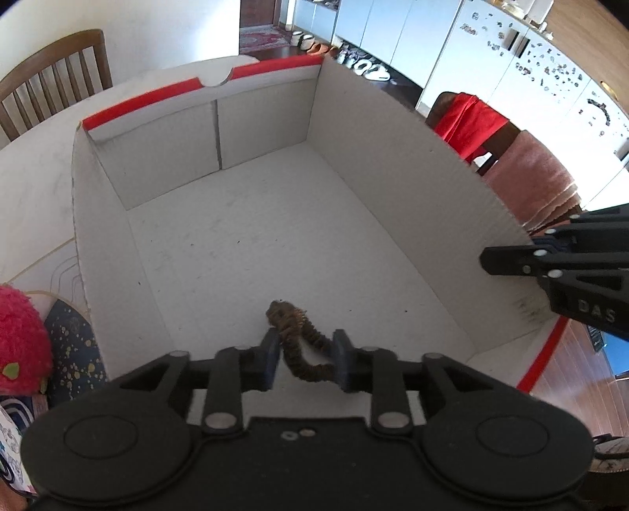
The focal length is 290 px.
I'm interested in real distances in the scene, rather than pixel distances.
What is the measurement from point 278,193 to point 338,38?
245.2 cm

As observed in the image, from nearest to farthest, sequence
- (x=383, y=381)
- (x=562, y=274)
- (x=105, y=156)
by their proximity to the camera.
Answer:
(x=383, y=381) < (x=562, y=274) < (x=105, y=156)

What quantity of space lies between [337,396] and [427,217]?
0.143 meters

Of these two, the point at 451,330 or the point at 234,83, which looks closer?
the point at 234,83

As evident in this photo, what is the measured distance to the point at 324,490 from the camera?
4.1 centimetres

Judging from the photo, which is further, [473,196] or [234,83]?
[234,83]

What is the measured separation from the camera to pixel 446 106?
0.424 metres

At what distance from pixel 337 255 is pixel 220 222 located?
0.329 ft

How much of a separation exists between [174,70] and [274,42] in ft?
7.608

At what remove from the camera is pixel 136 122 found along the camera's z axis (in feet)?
0.539

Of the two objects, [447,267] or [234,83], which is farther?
[447,267]

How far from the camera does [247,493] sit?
3.9cm

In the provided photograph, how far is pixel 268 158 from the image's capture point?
27.0 cm

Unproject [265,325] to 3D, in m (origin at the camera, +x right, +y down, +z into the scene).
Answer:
(-0.031, 0.040, 0.201)

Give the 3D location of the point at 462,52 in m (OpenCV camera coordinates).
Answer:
(0.880, -1.240, 1.173)

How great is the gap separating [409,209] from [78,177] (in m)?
0.226

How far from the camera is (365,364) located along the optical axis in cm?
9.9

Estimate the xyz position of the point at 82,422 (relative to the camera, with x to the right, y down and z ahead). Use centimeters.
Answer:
(-5.3, 3.6, 4.6)

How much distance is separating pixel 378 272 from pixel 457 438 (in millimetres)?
190

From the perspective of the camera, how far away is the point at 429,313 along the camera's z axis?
0.224 metres

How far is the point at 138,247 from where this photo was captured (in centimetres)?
21.2

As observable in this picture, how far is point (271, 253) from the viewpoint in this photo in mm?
227

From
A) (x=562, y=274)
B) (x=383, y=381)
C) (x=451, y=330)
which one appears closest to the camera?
(x=383, y=381)
